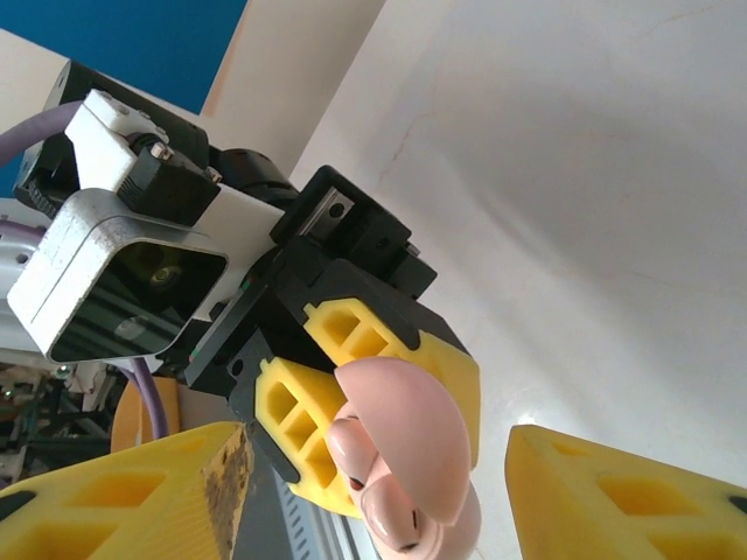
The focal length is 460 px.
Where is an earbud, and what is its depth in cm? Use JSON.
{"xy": [354, 454], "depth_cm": 11.3}
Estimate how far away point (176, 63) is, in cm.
56.8
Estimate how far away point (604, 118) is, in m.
0.285
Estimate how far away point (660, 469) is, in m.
0.070
